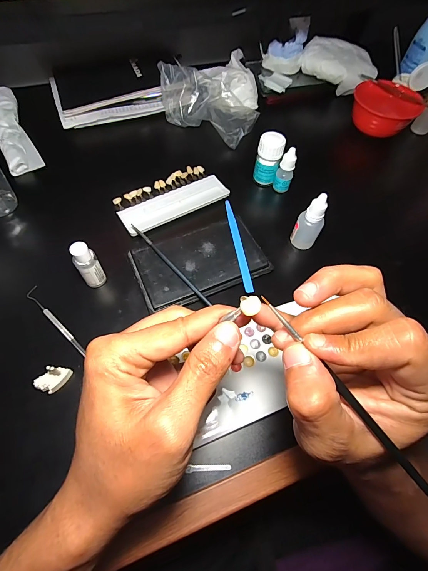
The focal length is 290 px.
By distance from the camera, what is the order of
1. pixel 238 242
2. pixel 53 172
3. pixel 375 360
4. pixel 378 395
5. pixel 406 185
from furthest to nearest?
pixel 406 185
pixel 53 172
pixel 238 242
pixel 378 395
pixel 375 360

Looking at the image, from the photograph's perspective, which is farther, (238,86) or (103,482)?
(238,86)

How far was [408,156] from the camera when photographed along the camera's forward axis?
1.777 feet

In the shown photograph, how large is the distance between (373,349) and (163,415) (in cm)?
10.1

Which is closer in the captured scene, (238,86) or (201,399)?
(201,399)

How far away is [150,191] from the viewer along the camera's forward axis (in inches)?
15.99

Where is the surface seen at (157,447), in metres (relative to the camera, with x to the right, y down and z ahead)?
(-0.026, 0.073, 0.130)

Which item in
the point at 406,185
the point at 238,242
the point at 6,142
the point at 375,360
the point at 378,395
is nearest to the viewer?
the point at 375,360

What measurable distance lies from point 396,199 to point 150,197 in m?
0.50

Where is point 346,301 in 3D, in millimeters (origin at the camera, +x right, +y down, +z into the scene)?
(70, 8, 151)

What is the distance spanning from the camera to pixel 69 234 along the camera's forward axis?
0.51 m

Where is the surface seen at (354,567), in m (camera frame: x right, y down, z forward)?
(0.173, 0.347, 0.355)

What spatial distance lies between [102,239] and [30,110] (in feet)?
0.74

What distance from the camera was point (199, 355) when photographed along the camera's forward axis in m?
0.15

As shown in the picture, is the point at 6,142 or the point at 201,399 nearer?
the point at 201,399

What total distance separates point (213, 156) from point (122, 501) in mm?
491

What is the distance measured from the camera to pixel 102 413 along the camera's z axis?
14.1 cm

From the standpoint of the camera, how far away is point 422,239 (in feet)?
1.98

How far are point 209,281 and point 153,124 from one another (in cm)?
33.9

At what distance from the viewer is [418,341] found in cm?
12.4

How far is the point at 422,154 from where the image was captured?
540 millimetres

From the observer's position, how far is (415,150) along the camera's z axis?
532 mm

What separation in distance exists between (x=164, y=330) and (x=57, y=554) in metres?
0.12
